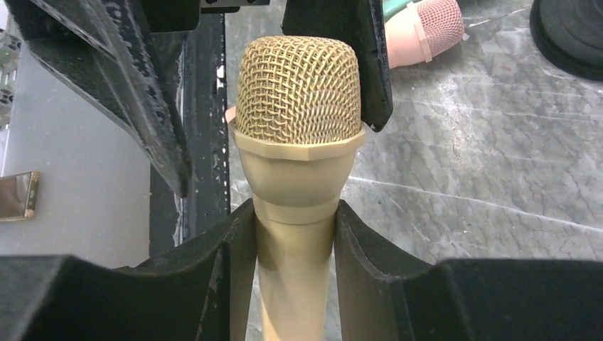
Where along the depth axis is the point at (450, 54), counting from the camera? 26.9 centimeters
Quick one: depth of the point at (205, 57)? 39.2 centimeters
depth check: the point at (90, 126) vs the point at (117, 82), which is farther the point at (90, 126)
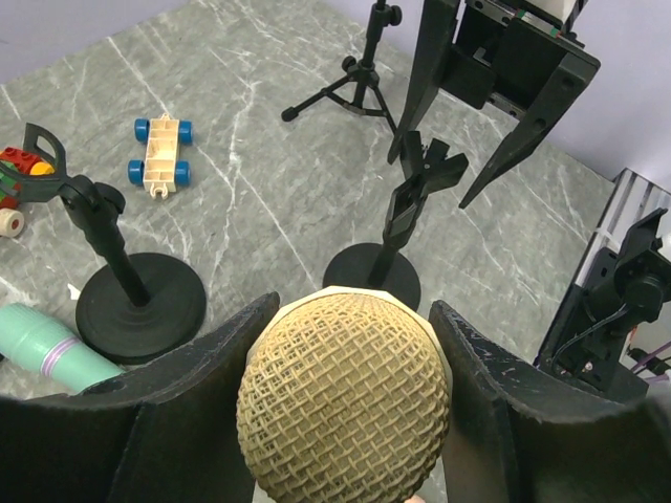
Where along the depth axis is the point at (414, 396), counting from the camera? 9.1 centimeters
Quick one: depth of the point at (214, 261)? 49.9 centimeters
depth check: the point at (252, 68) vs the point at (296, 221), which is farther the point at (252, 68)
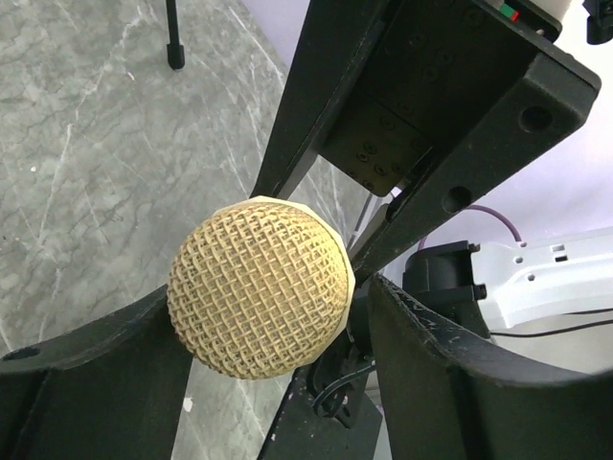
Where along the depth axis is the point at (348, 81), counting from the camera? 13.1 centimeters
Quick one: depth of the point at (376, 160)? 17.4 centimeters
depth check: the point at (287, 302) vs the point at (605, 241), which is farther the point at (605, 241)
